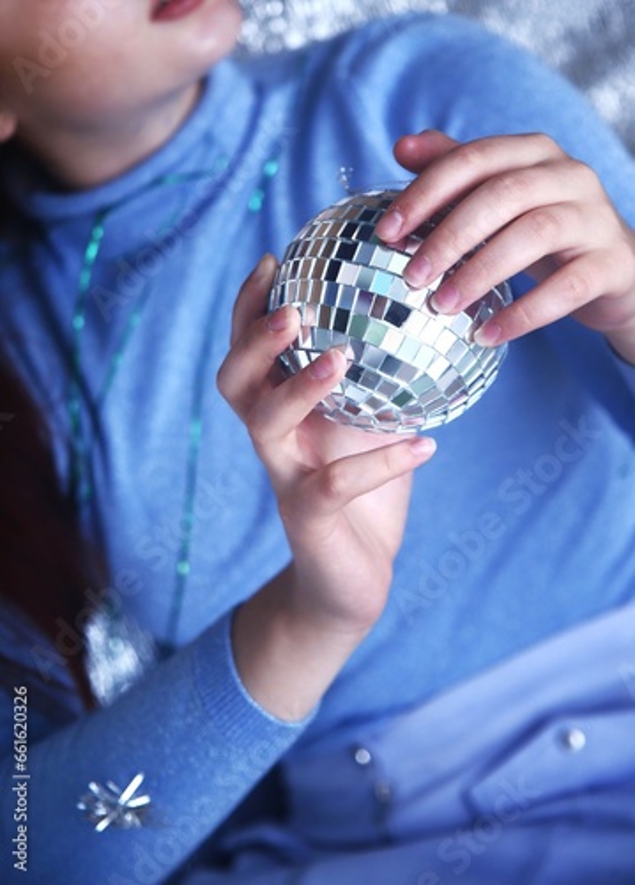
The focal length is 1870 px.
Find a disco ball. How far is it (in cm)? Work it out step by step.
Position in the image: (381, 323)
Edges: (305, 225), (455, 416)
Span in pixels = √((455 − 305)² + (416 − 225)²) = 243 px
Real span ≈ 10.0 cm
Distance = focal length × real span / span in pixels = 1870 × 10.0 / 243 = 77.0 cm
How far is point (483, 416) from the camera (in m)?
1.05
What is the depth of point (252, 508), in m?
1.10
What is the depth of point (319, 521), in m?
0.86
